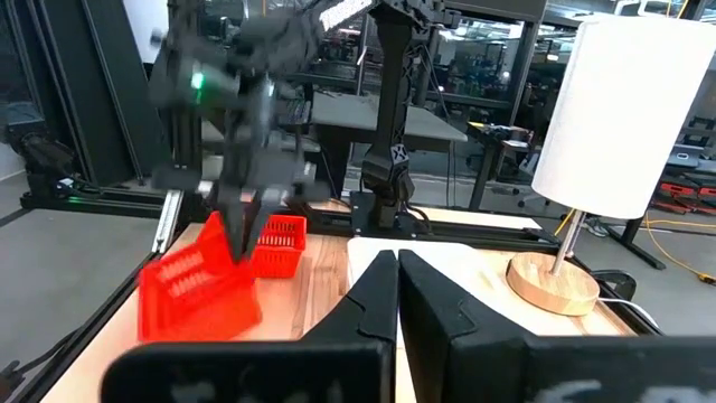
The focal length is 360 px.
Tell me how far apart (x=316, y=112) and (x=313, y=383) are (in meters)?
1.190

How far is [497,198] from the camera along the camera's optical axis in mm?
3603

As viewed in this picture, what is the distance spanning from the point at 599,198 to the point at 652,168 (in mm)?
78

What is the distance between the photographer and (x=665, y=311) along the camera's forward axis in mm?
2341

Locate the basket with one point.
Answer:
(200, 293)

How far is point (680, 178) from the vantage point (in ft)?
13.073

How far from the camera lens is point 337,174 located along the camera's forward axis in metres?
1.119

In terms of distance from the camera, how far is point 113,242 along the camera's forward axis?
2.026 metres

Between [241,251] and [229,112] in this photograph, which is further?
[241,251]

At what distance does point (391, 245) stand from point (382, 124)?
217mm

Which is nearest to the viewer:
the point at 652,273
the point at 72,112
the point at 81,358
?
the point at 81,358

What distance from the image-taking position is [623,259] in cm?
298.8

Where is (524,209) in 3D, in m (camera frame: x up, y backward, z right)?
(-0.066, -3.441, 1.516)

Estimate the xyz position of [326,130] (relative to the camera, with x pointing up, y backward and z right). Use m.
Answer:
(0.213, -1.065, -0.113)

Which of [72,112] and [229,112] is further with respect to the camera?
[72,112]

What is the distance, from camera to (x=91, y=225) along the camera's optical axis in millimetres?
2156

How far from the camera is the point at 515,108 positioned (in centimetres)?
363.9

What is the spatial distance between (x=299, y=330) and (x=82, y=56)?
287.4cm
